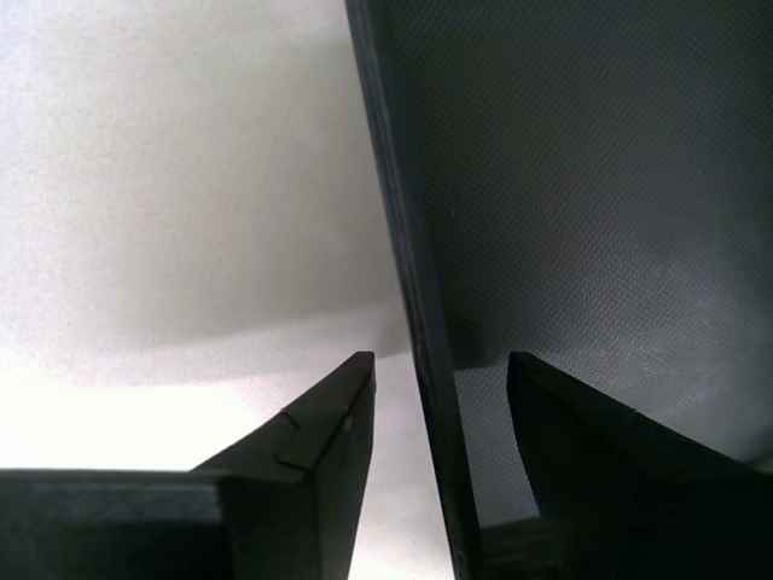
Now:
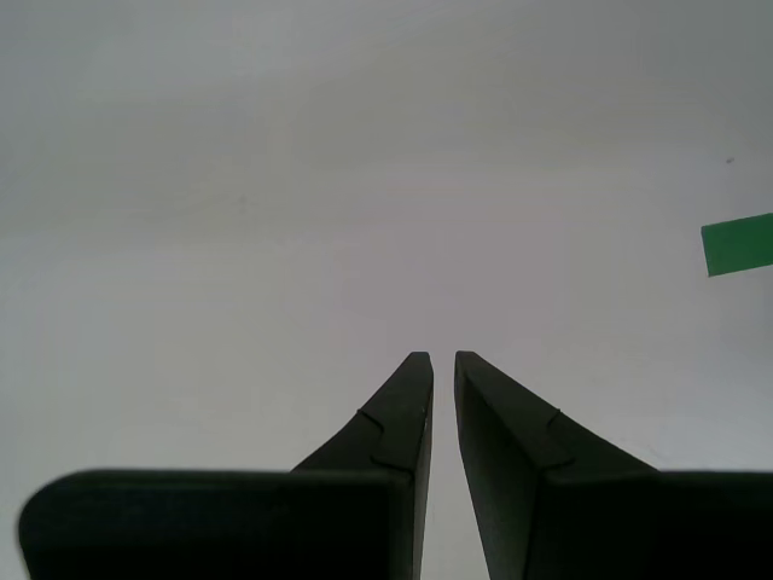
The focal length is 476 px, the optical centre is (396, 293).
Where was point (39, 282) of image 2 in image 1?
out of view
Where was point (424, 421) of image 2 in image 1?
on the gripper
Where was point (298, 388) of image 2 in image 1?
out of view
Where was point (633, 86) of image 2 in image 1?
out of view
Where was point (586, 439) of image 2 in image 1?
on the gripper
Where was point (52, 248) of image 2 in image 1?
out of view
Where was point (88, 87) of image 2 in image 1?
out of view
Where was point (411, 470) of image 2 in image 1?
on the gripper
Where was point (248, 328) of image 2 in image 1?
out of view
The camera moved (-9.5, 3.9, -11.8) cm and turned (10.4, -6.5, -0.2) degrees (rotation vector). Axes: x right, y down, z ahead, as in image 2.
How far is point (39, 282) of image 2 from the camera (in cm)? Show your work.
Same point in image 1: out of view, so can't triangulate
Depth by eye ≈ 23.4 cm
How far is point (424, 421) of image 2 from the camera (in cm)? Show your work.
Same point in image 1: it moves with the camera, so can't triangulate
Depth by eye ≈ 7.0 cm
